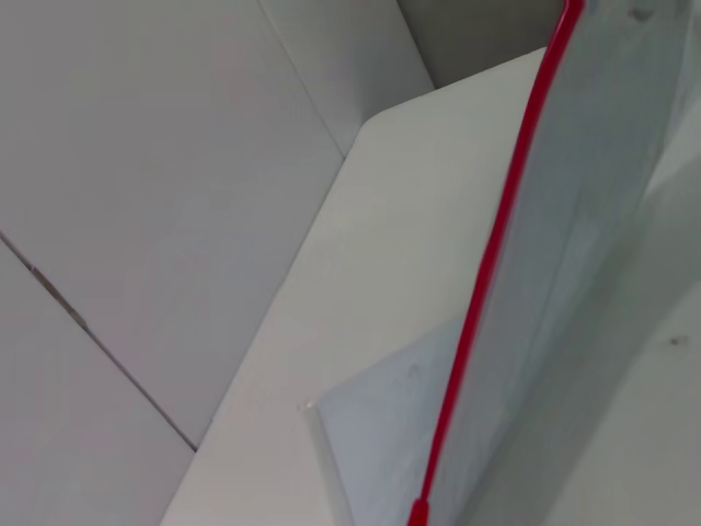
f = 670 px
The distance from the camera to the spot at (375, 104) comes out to 34.6 inches.
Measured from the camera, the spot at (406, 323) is 18.3 inches away.
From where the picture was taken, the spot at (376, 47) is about 36.1 inches away.
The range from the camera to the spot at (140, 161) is 18.8 inches.
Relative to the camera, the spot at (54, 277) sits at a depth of 15.4 inches.
